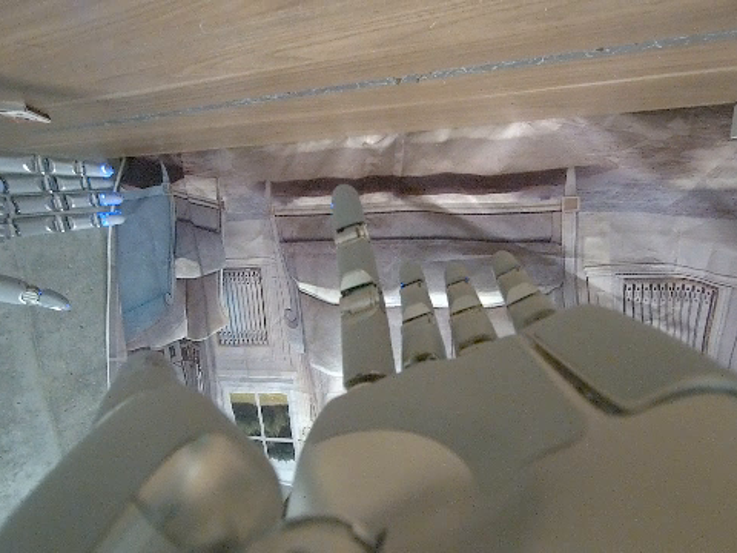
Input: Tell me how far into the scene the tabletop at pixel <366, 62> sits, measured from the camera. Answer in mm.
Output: 344 mm
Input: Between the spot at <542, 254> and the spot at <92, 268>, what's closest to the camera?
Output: the spot at <542, 254>
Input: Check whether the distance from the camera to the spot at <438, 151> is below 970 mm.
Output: yes
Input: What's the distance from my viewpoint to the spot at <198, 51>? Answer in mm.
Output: 326 mm
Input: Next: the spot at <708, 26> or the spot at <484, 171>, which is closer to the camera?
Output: the spot at <708, 26>
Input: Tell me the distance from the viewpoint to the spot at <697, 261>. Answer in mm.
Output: 534 mm
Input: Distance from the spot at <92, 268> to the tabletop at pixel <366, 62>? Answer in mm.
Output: 1010 mm
